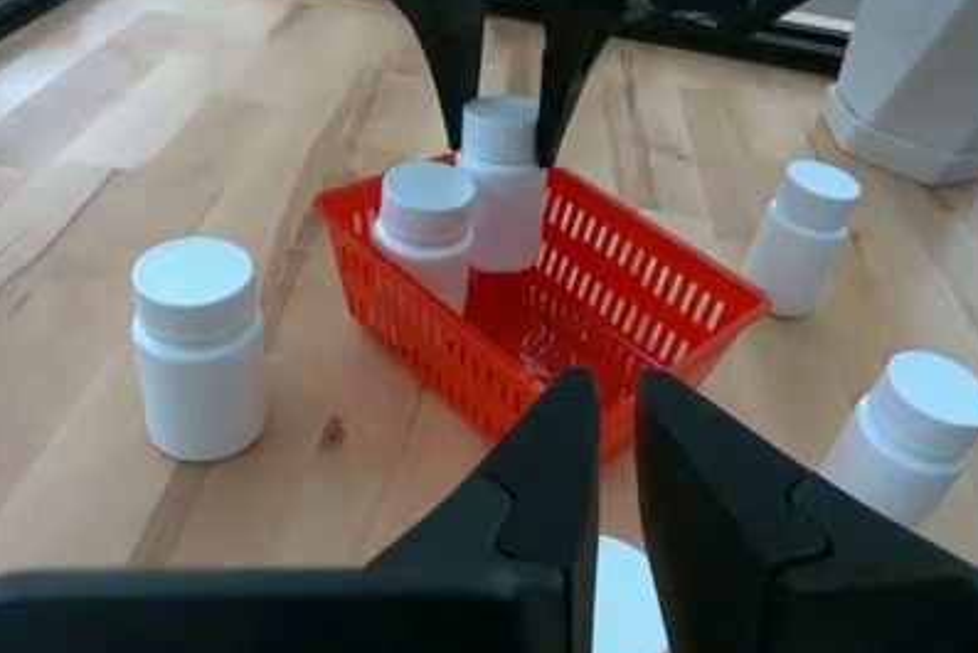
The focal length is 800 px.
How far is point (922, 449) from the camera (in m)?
0.26
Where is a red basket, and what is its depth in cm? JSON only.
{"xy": [624, 304], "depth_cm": 35.3}
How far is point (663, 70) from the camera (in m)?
0.65
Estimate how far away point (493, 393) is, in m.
0.28
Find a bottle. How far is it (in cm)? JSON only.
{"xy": [198, 314], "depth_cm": 23.7}
